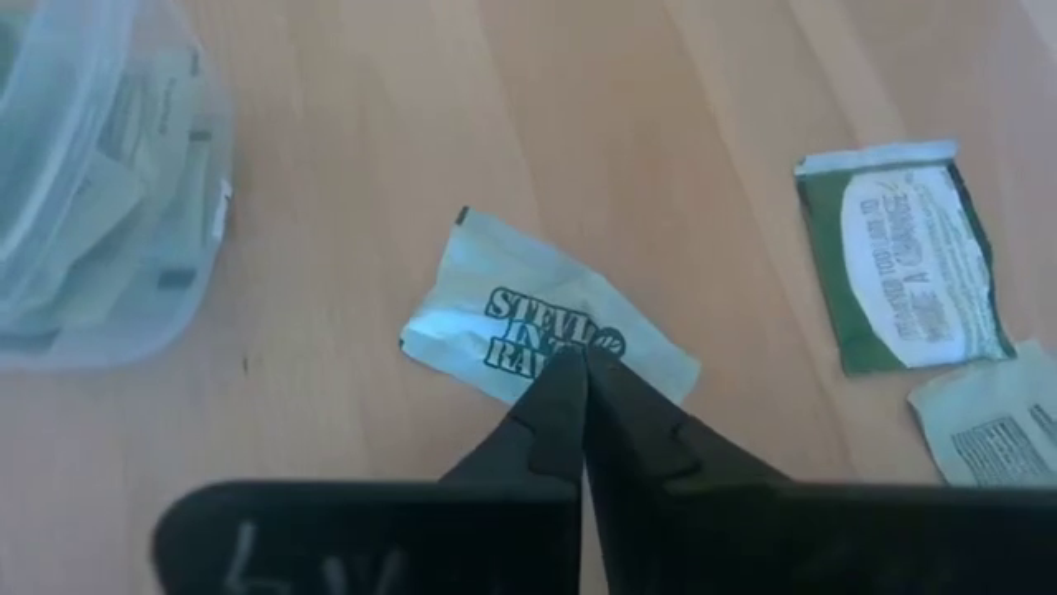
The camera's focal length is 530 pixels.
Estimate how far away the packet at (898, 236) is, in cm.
12.4
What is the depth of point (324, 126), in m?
0.124
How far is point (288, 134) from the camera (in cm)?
12.3
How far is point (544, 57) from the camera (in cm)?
13.1
